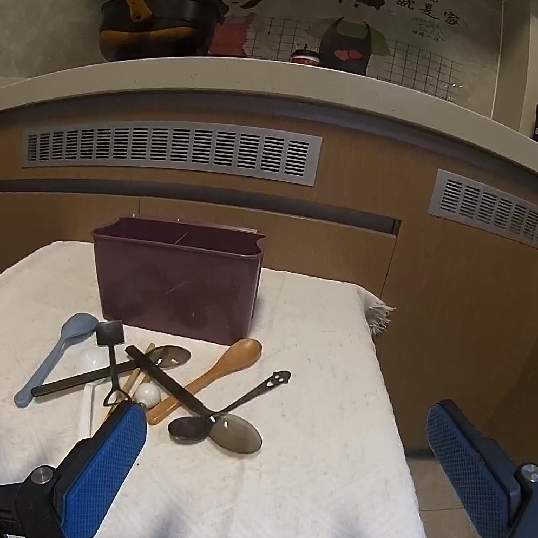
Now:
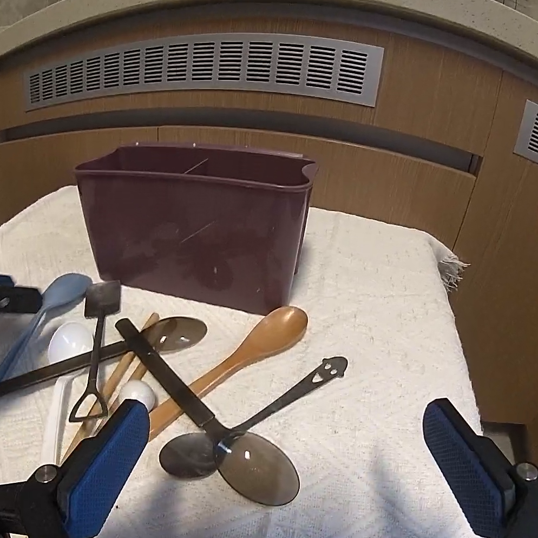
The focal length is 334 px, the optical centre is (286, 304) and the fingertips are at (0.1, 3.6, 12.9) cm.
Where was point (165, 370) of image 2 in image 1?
[166, 377]
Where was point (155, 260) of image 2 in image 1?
[146, 306]
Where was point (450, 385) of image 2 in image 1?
[367, 388]
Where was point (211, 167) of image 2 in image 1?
[191, 239]
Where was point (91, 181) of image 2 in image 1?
[103, 243]
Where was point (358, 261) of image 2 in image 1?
[298, 308]
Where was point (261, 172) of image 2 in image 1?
[227, 244]
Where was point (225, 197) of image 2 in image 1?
[201, 262]
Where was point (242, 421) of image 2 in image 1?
[221, 408]
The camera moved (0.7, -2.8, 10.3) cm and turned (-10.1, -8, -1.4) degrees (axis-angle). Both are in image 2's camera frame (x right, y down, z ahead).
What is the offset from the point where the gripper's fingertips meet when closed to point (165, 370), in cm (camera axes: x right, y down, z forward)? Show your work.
In image 1: (166, 377)
Lens distortion: small
Corrected for the turn = (166, 377) rotated by (10.1, 8, 1.4) degrees = (218, 313)
Disparity in y = 313 - 370 = -57 px
Pixels from centre = 313 - 304 = 9 px
Depth = (focal length * move down - pixels from centre * move ahead) / disparity = (334 * (-2.8) - 9 * 10.3) / (-57) = (-935.2 - 92.7) / (-57) = -1027.9 / (-57) = 18.0 cm
Right of the camera: about -6.9 cm
Down from the camera: about 3.8 cm
From the fingertips = (right, down, depth) - fingertips = (-6.9, 3.8, 18.0) - (0.1, 3.6, 12.9) = (-7.0, 0.2, 5.1) cm
Between the fingers? no
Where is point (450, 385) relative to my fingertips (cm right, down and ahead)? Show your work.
In image 1: (367, 388)
Lens distortion: too large to triangulate
Depth: about 21.2 cm
Right of the camera: about 11.6 cm
Down from the camera: about 5.7 cm
From the fingertips = (right, down, depth) - fingertips = (11.6, 5.7, 21.2) - (0.1, 3.6, 12.9) = (11.5, 2.1, 8.3) cm
Between the fingers? no
